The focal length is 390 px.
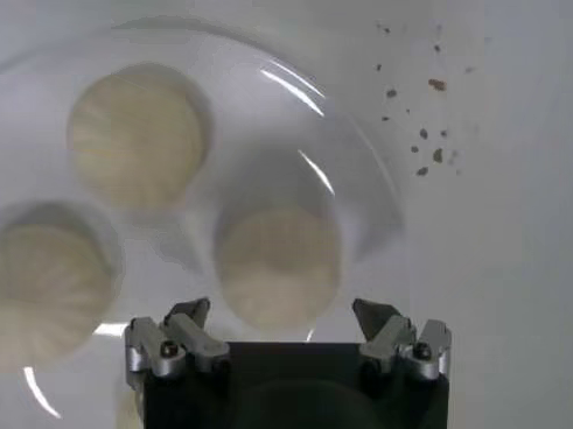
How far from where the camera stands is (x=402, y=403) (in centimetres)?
13.5

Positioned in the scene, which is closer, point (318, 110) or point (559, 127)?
point (318, 110)

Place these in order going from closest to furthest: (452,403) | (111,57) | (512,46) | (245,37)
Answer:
(111,57) → (245,37) → (452,403) → (512,46)

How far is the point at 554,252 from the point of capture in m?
0.334

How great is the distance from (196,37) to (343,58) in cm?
11.3

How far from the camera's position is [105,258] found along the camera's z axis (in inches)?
9.48

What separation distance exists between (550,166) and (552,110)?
48 millimetres

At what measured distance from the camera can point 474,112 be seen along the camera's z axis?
322 millimetres

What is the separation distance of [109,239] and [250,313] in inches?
4.12

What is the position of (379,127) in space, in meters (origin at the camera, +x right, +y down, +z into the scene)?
(0.071, -0.066, 0.302)

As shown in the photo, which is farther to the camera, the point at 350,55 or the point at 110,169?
the point at 350,55

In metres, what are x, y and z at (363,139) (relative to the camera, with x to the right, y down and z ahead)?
(0.052, -0.051, 0.267)

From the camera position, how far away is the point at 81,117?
233mm

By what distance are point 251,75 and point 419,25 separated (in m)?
0.152

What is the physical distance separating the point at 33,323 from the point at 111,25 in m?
0.202

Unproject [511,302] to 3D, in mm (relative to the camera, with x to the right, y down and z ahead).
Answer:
(182, 72, 322)

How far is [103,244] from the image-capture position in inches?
9.47

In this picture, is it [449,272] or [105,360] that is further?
[449,272]

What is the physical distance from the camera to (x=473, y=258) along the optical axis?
0.316 metres

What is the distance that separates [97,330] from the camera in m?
0.238

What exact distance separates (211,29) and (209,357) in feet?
0.746

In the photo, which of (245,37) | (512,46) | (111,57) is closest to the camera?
(111,57)

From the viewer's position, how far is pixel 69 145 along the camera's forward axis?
233 mm
